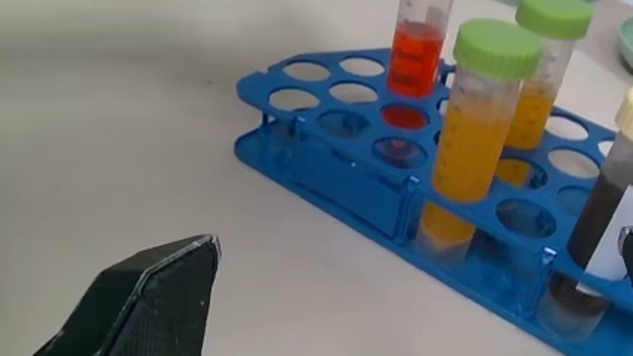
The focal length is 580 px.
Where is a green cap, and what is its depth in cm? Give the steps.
Location: (552, 13)
Edge pixels: (520, 3), (588, 26)
Size in pixels = sqrt((588 - 520)**2 + (26 - 3)**2) = 72 px
Actual size ~ 3.3 cm
Depth = focal length * actual size / size in pixels = 580 * 3.3 / 72 = 26.6 cm
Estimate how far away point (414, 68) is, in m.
0.325
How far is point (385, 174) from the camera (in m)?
0.277
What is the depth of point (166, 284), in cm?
7.8
